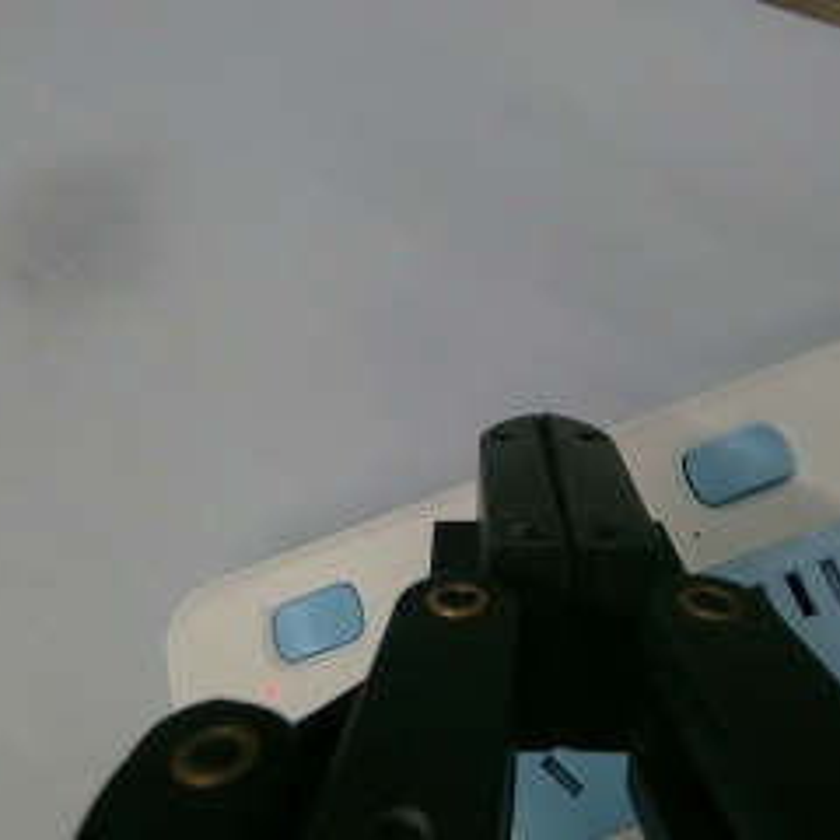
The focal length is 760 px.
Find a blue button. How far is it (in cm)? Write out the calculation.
Location: (320, 621)
Opposite edges: (274, 638), (362, 605)
Apparent span = √((362 − 274)² + (638 − 605)²) = 94 px
Physical span ≈ 1.9 cm
Depth = focal length × physical span / apparent span = 760 × 1.9 / 94 = 15.4 cm
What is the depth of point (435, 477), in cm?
18.0
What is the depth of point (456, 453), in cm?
18.1
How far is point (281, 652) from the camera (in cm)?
14.5
